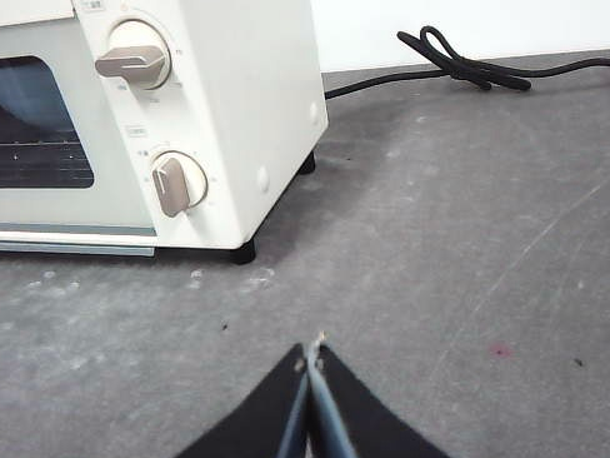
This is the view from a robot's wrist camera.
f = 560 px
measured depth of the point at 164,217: 36.7 centimetres.
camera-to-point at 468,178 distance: 45.8 centimetres.
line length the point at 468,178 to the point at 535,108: 15.9 centimetres.
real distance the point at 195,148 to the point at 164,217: 5.9 centimetres.
